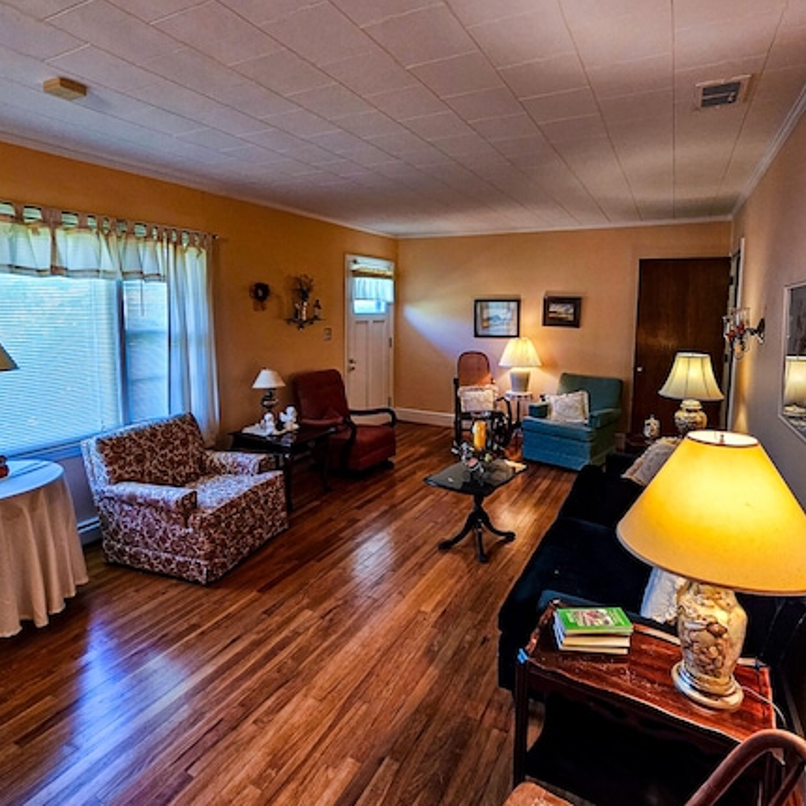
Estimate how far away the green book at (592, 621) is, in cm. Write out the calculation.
Opposite edges: (553, 623), (632, 624)
Real span ~ 24.5 cm
Apparent span = sqrt((632 - 553)**2 + (624 - 623)**2) = 79 px
Focal length ~ 510 px
Distance = focal length * real span / apparent span = 510 * 24.5 / 79 = 158.2 cm
